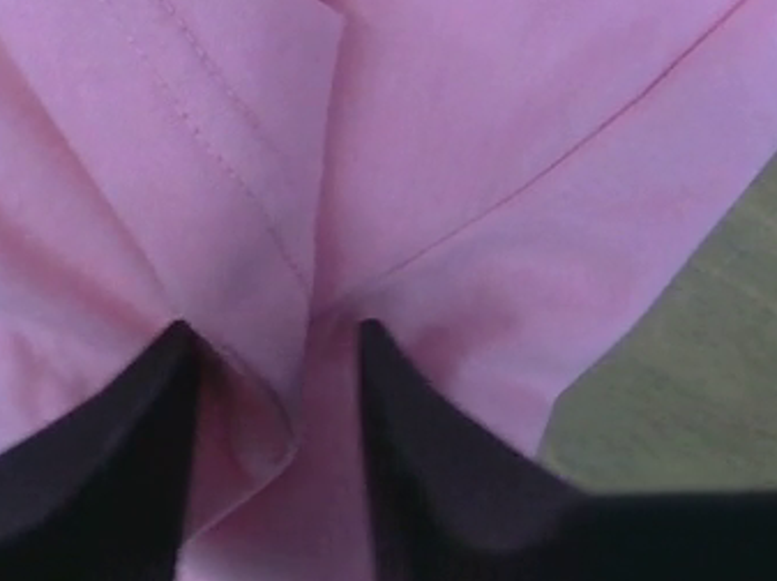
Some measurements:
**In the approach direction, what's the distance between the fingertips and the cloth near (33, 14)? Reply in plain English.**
The forward distance from the fingertips along the approach axis to the cloth near (33, 14) is 2.8 cm.

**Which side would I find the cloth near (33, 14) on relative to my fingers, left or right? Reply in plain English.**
Aligning the TCP with the cloth near (33, 14) requires a shift to the left.

